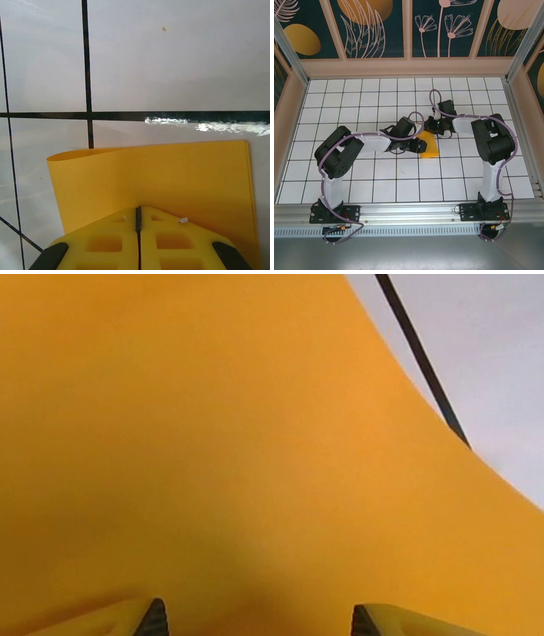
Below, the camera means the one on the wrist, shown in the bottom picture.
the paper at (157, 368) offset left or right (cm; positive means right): -2
